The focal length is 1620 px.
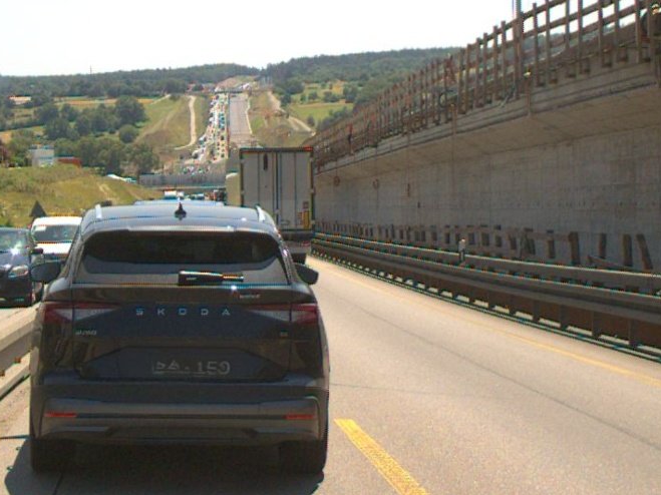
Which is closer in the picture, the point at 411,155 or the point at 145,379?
the point at 145,379

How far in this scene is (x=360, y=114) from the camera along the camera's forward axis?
73287mm

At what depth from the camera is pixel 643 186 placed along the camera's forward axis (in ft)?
110

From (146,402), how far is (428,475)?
6.83ft

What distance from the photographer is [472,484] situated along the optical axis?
382 inches

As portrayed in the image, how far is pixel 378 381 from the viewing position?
16.3m

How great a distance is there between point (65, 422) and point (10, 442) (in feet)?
8.61

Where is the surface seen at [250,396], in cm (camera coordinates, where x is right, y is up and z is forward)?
(-44, -78, 888)

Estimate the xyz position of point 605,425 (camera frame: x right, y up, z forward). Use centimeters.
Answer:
(210, -131, 1273)

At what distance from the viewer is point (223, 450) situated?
30.0 ft

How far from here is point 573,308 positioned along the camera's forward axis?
1119 inches

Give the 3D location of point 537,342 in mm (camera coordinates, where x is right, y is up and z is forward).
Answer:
(2713, -1199, 21815)

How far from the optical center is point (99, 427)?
8.75 metres

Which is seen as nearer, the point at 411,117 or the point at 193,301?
the point at 193,301

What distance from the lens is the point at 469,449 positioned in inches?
440

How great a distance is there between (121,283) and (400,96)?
50.6m

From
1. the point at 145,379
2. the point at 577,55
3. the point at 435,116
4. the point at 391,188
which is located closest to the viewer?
the point at 145,379

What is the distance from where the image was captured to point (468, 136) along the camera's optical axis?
47876 millimetres

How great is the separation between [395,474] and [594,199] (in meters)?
28.0

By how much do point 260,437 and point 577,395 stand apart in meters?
6.54

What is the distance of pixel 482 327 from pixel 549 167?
1675 centimetres

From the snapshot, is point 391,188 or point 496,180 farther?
point 391,188

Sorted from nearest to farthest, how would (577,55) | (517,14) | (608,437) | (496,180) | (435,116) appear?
(608,437) < (577,55) < (517,14) < (496,180) < (435,116)
